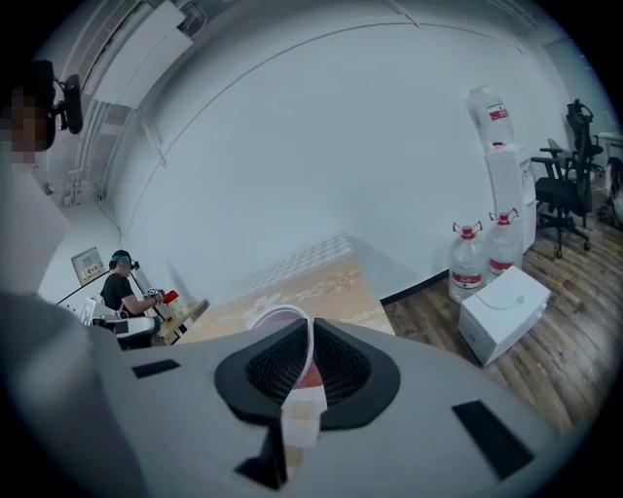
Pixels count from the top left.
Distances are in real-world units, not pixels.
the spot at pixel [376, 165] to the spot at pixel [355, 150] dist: 15.6 centimetres
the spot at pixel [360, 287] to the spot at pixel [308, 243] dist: 65.5 centimetres
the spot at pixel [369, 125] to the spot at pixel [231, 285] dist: 153.1 centimetres
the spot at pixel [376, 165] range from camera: 78.2 centimetres
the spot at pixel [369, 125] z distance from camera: 70.7 centimetres
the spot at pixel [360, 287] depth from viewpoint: 35.8 centimetres
